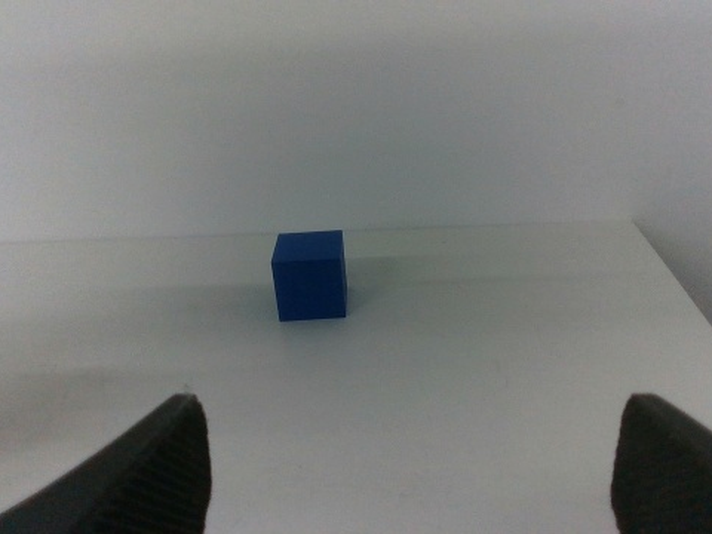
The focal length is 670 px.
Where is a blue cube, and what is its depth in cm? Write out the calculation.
Location: (309, 275)
Opposite edges: (306, 233), (311, 319)
Apparent size = √((311 − 306)² + (319 − 233)²) = 86 px
True size ≈ 6.6 cm
Depth = focal length × true size / apparent size = 670 × 6.6 / 86 = 51.4 cm
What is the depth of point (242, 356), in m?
0.47
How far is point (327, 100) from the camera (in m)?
0.61
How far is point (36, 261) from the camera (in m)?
0.62
